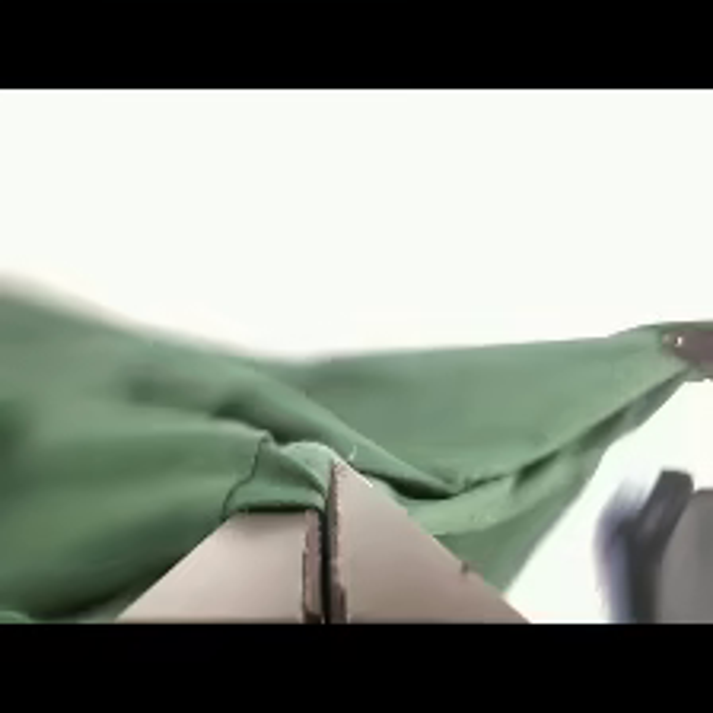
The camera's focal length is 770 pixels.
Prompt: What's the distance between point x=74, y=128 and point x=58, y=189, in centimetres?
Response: Approximately 3.3 cm.

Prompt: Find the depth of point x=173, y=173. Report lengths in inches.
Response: Approximately 15.9 in.

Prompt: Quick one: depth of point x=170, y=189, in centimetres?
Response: I'd estimate 40.2 cm.

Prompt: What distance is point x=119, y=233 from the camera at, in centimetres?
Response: About 37.9 cm from the camera.

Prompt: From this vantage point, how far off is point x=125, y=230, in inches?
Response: Looks like 15.0 in.

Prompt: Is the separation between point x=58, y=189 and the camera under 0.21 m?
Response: no

